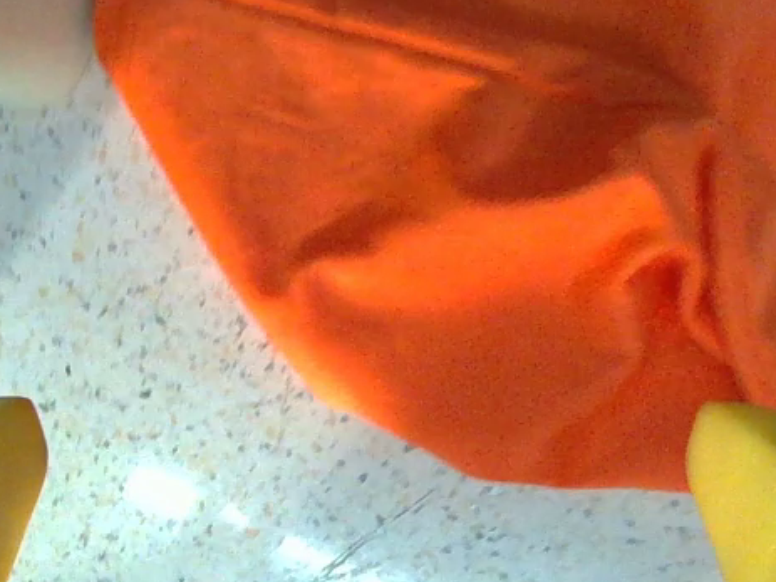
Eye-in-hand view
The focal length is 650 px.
Relative to my fingers, the orange cloth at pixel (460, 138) is on my right.
In the pointing direction, the distance still to close between the jaws and the orange cloth is 0.120 m.
